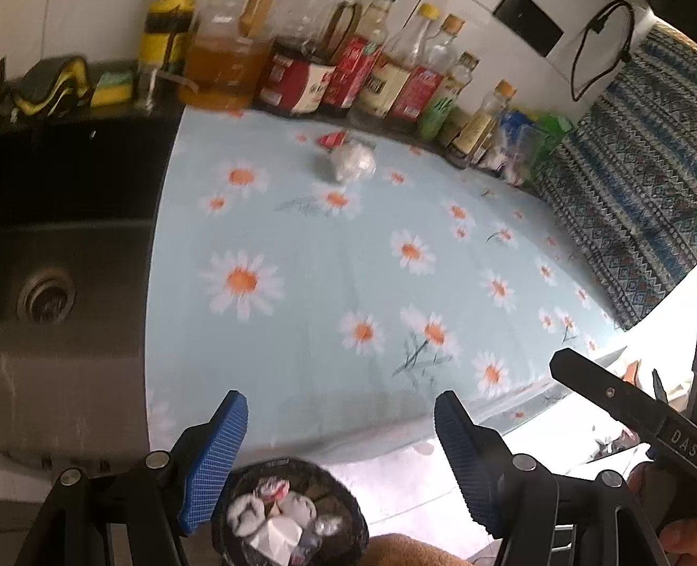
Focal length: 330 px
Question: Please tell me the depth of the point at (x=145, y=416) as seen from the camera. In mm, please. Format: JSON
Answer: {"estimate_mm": 157}

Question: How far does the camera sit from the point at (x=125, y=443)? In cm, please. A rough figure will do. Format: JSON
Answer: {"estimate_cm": 14}

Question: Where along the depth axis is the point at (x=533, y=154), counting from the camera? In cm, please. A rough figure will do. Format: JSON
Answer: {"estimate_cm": 66}

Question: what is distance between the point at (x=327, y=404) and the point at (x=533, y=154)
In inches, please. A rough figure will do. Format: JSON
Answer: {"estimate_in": 30}

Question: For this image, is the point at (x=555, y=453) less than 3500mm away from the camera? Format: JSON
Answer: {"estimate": true}

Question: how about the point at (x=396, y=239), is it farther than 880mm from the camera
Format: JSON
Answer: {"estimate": false}

